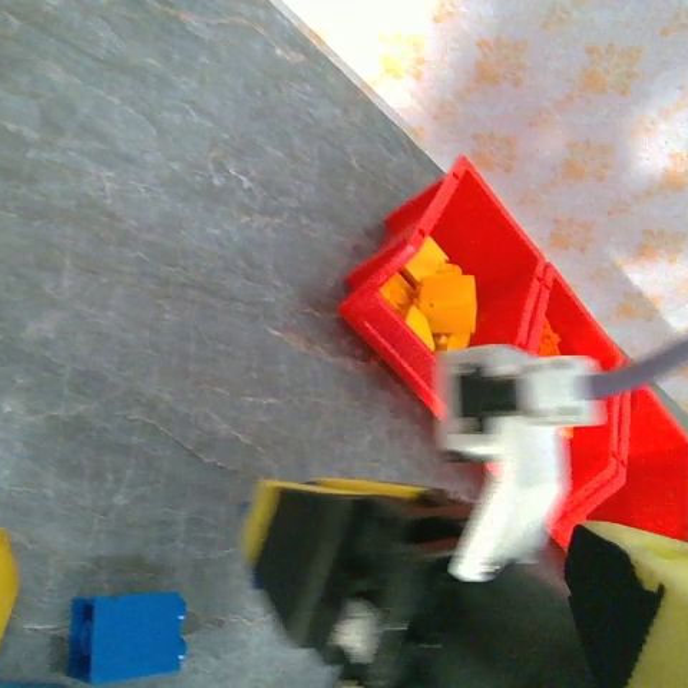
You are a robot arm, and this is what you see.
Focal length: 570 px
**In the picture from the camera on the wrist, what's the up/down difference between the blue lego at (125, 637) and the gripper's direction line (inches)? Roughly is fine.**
down: 5

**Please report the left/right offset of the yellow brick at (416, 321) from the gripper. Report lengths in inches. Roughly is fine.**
right: 4

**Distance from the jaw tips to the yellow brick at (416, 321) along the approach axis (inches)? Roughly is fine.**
12

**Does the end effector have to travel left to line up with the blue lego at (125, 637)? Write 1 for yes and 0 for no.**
1

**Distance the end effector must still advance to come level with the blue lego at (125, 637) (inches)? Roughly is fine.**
3

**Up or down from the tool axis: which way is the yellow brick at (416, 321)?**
down

